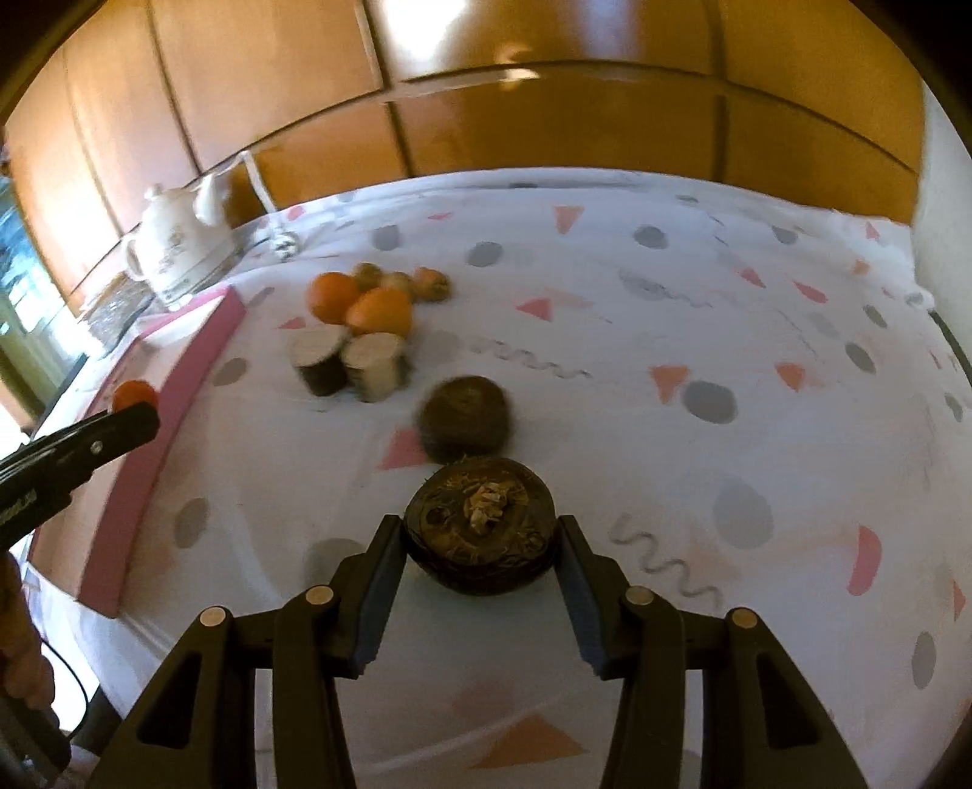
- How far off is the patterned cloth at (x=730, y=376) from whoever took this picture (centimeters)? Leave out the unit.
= 16.7
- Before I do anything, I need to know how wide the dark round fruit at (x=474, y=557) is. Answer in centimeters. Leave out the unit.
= 4.6
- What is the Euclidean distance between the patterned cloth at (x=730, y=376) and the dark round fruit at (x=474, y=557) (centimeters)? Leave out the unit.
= 16.4
